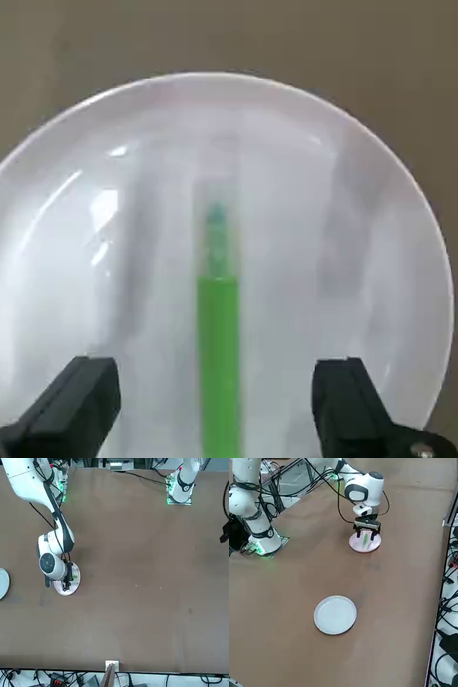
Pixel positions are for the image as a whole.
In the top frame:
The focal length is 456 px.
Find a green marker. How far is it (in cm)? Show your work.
Pixel: (218, 336)
Endpoints: (199, 354), (238, 353)
Size in the image = sqrt((238 - 199)^2 + (354 - 353)^2) = 39 px
Real size ≈ 1.5 cm
Depth = focal length * real size / size in the image = 456 * 1.5 / 39 = 17.5 cm
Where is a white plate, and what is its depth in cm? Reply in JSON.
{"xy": [10, 256], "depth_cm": 15.5}
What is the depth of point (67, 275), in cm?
16.3
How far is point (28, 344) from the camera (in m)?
0.162
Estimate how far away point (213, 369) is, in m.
0.175
